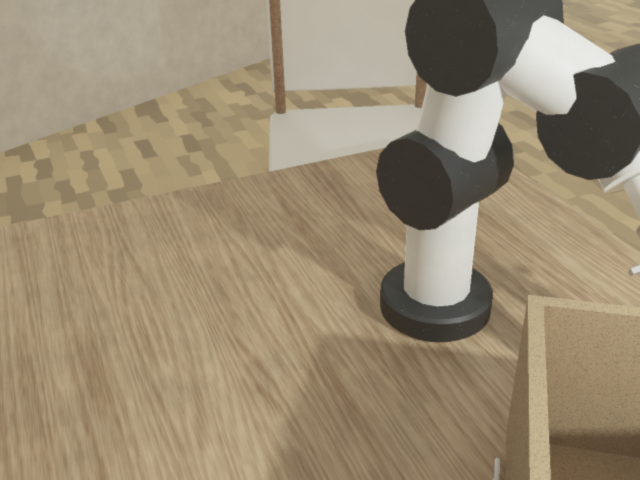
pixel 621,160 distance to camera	66.0 centimetres
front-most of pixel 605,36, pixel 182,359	pixel 182,359
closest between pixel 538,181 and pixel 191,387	pixel 191,387
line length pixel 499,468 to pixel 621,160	31.0 centimetres
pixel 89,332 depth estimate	88.0 centimetres
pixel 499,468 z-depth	68.3 centimetres
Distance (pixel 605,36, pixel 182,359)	383.2 centimetres
